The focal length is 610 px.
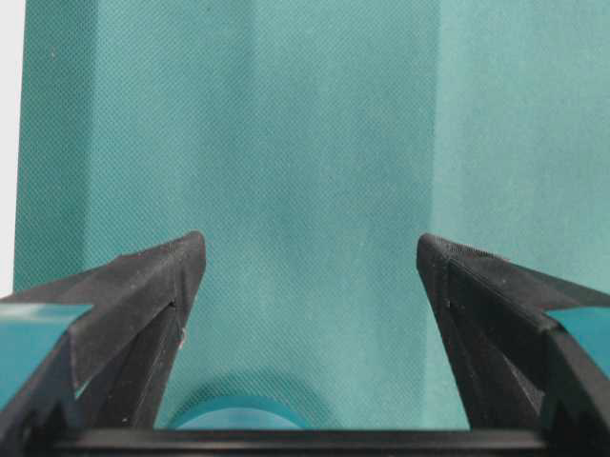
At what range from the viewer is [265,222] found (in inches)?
9.00

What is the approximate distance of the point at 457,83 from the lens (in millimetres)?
236

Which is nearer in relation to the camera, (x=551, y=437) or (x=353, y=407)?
(x=551, y=437)

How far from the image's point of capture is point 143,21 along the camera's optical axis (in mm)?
226

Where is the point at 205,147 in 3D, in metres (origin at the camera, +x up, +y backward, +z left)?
(0.029, -0.227, 0.033)

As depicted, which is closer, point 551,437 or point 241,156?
point 551,437

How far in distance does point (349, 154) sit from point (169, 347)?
116mm

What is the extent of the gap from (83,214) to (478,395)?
156 mm

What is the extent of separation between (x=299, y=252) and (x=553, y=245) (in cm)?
10.0

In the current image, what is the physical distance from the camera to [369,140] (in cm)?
23.3

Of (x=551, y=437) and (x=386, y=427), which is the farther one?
(x=386, y=427)

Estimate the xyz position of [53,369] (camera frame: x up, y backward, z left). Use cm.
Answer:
(-2.2, -9.1, 3.6)

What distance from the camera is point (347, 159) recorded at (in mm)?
232

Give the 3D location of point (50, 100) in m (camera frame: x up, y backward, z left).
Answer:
(0.045, -0.222, 0.090)

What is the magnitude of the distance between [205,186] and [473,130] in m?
0.106

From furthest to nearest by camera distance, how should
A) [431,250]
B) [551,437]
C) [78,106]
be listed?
[78,106], [431,250], [551,437]

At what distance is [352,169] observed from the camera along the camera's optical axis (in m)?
0.232

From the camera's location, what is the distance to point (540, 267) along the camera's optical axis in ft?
0.780

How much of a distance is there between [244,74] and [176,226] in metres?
0.062

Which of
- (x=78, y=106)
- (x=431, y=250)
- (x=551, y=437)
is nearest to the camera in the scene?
(x=551, y=437)

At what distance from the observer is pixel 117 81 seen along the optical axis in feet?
0.736

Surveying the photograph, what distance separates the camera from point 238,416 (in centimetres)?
22.0

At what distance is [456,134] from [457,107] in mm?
11
